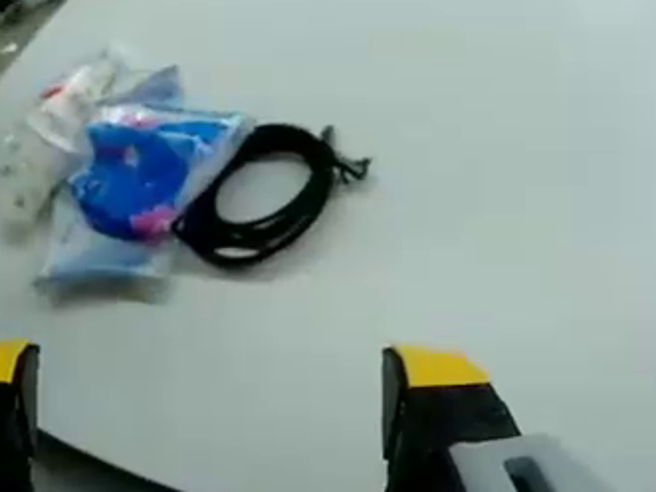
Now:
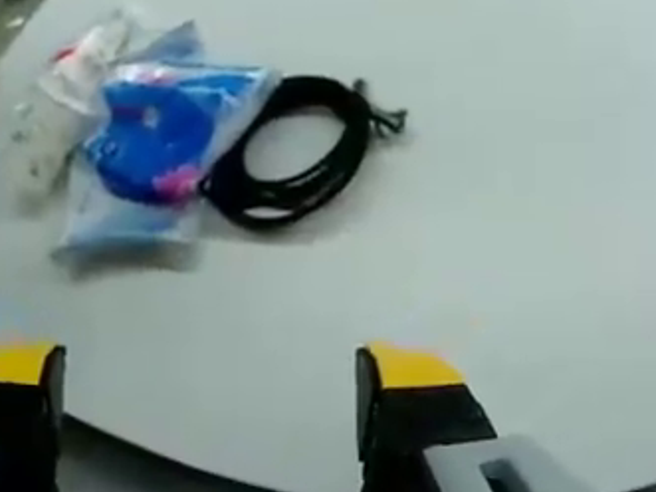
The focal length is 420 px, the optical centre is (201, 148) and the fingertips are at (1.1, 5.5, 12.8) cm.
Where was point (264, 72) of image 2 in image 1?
[238, 119]
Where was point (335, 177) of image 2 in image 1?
[299, 221]
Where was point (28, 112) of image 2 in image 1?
[16, 147]
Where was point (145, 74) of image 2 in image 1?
[128, 116]
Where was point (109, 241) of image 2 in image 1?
[88, 273]
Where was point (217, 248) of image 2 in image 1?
[187, 284]
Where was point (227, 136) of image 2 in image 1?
[200, 180]
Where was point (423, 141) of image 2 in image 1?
[385, 187]
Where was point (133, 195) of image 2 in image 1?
[112, 231]
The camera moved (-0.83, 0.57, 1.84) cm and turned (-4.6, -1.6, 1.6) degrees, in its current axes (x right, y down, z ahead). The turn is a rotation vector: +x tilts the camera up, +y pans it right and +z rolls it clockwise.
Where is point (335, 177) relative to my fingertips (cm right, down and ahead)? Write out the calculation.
Same point in image 1: (299, 221)
Lens distortion: too large to triangulate
Depth by eye: about 21.8 cm
Right of the camera: about 7.3 cm
Down from the camera: about 1.6 cm
Offset = (right, down, depth) - fingertips = (7.3, 1.6, 21.8) - (1.1, 5.5, 12.8) = (6.2, -3.9, 9.0) cm
Would the fingertips close on that exact spot? no
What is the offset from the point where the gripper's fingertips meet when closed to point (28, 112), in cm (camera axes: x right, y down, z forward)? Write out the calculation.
Same point in image 1: (16, 147)
Lens distortion: small
With the camera's turn undone = (16, 147) rotated by (4.6, 1.6, -1.6) degrees = (29, 118)
Disparity in y = 118 - 112 = 6 px, too small to triangulate
Depth by eye: about 31.3 cm
Right of the camera: about -13.7 cm
Down from the camera: about -2.9 cm
Offset = (right, down, depth) - fingertips = (-13.7, -2.9, 31.3) - (1.1, 5.5, 12.8) = (-14.8, -8.4, 18.5) cm
Would the fingertips close on that exact spot? no
